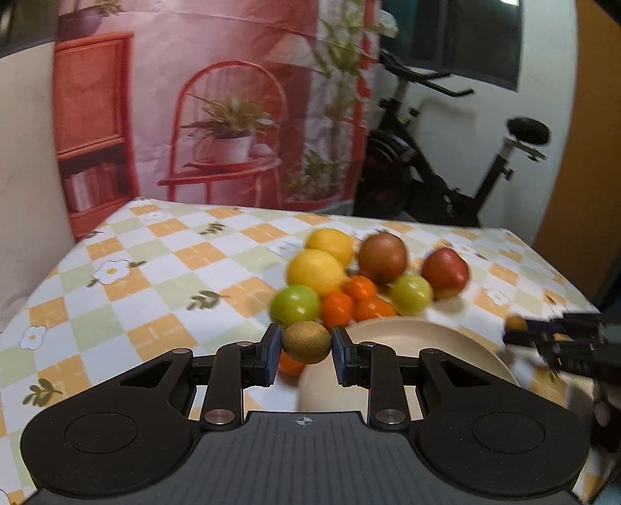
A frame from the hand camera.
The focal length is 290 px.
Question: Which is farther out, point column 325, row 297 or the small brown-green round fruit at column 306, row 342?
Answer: point column 325, row 297

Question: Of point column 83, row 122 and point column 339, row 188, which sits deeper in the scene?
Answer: point column 339, row 188

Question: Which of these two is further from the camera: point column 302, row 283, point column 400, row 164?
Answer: point column 400, row 164

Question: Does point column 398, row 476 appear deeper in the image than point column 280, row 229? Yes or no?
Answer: no

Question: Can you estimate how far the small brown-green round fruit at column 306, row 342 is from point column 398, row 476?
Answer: 9.9 centimetres

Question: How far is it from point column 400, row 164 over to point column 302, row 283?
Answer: 118.5 centimetres

